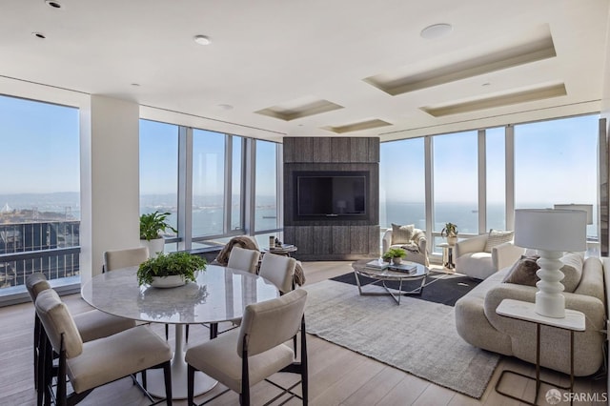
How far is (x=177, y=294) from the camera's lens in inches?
87.5

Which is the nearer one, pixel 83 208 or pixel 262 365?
pixel 262 365

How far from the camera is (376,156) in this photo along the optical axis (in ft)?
23.5

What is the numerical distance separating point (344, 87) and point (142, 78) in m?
2.37

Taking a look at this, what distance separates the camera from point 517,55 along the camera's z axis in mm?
3480

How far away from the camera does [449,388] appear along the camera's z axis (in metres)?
2.36

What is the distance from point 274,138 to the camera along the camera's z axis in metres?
7.34

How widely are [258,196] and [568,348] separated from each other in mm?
5985

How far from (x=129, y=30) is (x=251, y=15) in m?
1.03

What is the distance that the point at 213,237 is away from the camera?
6543mm

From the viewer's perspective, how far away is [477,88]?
4.10 metres

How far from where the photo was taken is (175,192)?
19.7ft

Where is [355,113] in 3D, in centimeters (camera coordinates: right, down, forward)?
(82, -146, 536)

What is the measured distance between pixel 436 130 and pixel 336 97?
291 centimetres

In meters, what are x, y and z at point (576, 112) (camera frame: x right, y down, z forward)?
(4.21, -1.40, 5.07)

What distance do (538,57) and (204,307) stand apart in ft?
12.8

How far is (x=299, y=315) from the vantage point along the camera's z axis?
1.87 metres

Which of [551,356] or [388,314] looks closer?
[551,356]

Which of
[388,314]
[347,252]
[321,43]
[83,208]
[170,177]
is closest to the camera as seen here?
[321,43]

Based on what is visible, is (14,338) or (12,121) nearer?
(14,338)

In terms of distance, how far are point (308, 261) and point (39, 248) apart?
4528mm

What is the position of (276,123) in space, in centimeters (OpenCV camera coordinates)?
(-52, -146, 599)

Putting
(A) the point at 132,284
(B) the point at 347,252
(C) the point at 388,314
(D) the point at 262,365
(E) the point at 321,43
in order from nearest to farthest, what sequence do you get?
(D) the point at 262,365, (A) the point at 132,284, (E) the point at 321,43, (C) the point at 388,314, (B) the point at 347,252
